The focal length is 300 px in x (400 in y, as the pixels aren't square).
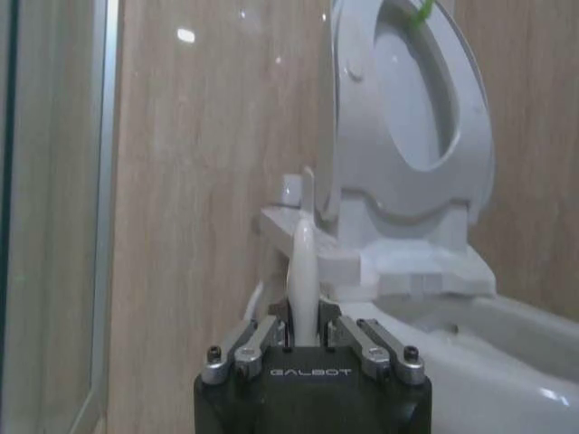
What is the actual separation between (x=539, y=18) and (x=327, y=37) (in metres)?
0.743

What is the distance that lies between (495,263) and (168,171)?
994 mm

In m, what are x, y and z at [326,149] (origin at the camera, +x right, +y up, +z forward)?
(0.063, 0.100, 0.545)

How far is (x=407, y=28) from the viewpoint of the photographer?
2.216ft

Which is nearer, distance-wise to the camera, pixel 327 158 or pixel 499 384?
pixel 499 384

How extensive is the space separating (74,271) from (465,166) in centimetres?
85.4

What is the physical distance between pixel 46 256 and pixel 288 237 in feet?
1.589

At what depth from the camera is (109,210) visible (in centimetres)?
66.9

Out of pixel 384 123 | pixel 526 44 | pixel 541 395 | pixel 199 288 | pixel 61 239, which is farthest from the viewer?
pixel 526 44

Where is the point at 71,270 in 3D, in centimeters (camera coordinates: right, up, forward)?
(-46.9, -7.9, 62.2)

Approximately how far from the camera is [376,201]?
1.878 feet

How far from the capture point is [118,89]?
0.696m

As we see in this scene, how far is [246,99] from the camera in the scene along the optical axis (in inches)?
31.83

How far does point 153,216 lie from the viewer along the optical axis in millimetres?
728

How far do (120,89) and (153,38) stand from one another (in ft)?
0.422

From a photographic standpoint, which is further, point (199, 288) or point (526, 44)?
point (526, 44)

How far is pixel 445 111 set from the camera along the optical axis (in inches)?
26.06

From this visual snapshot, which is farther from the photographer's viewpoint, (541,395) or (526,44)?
(526,44)

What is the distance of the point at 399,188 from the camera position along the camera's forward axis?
0.576m

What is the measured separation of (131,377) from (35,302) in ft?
0.865

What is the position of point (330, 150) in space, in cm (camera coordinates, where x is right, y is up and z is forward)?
(6.9, 9.6, 53.0)

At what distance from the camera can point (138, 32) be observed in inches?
28.44

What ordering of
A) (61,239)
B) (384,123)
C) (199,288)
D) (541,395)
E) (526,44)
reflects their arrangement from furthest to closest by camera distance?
(526,44)
(199,288)
(61,239)
(384,123)
(541,395)
